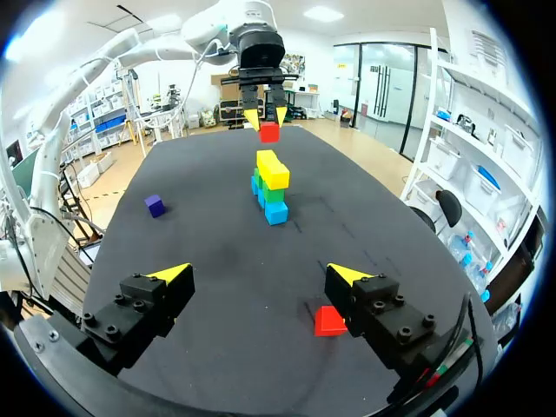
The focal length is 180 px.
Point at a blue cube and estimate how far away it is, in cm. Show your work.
Position in the image: (274, 210)
Edge pixels: (275, 202), (278, 224)
Span in the image = sqrt((278 - 275)^2 + (224 - 202)^2) = 22 px
Real span: about 3.7 cm
Depth = focal length * real span / span in the image = 180 * 3.7 / 22 = 30.3 cm
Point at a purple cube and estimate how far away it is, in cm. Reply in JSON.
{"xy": [153, 201], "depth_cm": 30.4}
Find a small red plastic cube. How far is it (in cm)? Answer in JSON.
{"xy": [269, 132], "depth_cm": 28.2}
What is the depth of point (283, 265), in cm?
24.5
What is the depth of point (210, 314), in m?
0.184
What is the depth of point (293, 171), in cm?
46.0
